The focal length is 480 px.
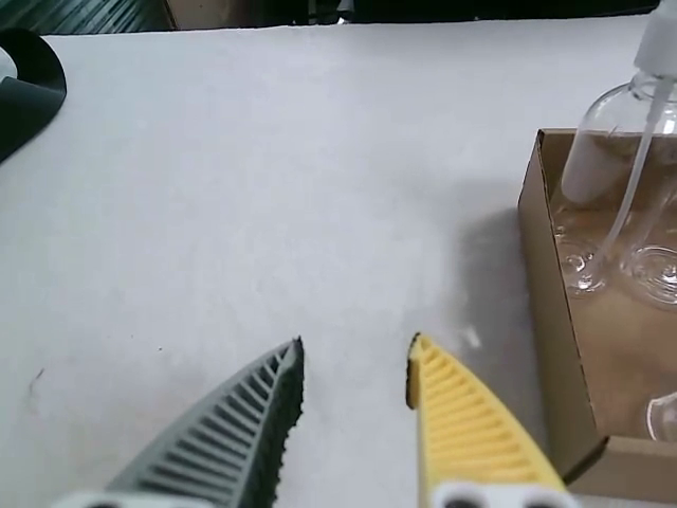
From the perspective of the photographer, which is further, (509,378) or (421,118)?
(421,118)

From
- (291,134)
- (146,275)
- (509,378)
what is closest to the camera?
(509,378)

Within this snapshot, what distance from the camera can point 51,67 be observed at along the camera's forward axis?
1.331 ft

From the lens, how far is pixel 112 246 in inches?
10.81

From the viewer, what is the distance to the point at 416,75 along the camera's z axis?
0.36 meters

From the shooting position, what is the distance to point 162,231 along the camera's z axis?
0.28 m

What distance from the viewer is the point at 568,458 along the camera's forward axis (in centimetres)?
16.4

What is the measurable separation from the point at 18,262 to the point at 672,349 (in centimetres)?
33.7

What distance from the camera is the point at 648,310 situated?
0.22 meters

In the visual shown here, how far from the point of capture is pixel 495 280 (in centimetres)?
23.8

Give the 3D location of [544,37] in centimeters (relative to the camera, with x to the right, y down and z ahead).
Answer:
(16.3, -17.3, 38.1)

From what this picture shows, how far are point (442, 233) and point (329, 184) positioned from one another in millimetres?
77

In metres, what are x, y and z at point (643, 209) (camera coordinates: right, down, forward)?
(0.122, -0.018, 0.192)

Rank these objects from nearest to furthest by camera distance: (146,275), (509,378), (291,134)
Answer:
(509,378)
(146,275)
(291,134)

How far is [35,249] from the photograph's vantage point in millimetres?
278

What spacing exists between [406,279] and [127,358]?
0.14 meters

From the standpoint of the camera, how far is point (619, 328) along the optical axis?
0.715 ft

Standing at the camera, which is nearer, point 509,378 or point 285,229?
point 509,378

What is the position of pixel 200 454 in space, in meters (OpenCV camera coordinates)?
(-0.025, 0.035, 0.085)

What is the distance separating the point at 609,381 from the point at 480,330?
0.182 ft

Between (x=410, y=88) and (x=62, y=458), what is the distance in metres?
0.31
